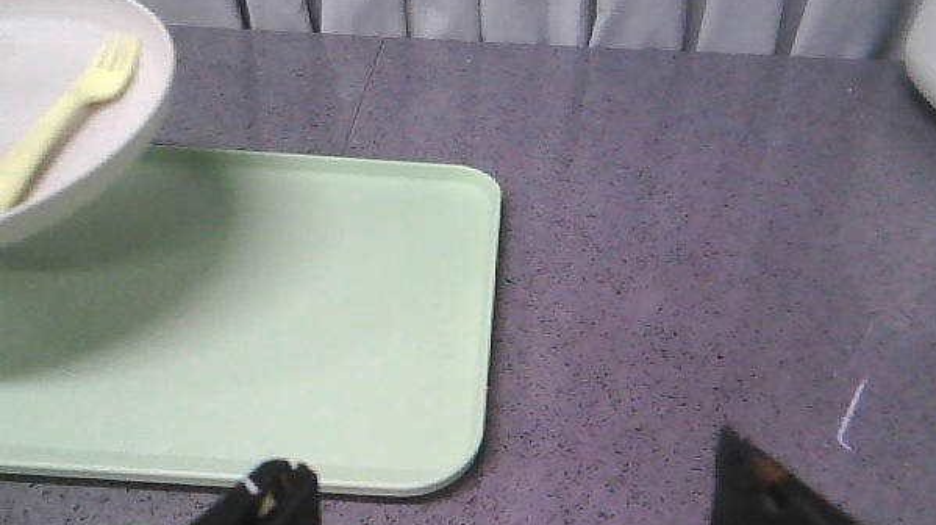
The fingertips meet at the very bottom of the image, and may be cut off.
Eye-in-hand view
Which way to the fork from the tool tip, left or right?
Easy: left.
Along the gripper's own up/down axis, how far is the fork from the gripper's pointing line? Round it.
That's 3 cm up, gripper frame.
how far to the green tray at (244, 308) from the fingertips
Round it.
33 cm.
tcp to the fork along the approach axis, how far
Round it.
I'd say 34 cm.
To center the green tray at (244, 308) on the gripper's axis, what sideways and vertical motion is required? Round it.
Move 14 cm left and 8 cm down.
